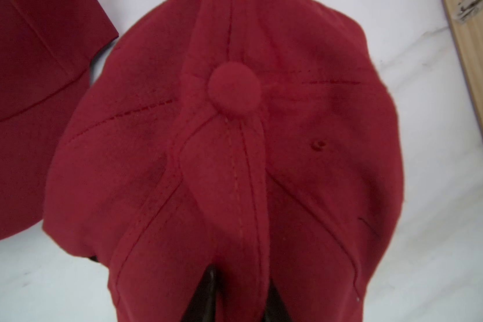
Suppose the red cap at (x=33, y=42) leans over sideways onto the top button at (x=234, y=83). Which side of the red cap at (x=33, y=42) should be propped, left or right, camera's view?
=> right
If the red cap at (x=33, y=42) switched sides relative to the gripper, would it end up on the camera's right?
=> yes
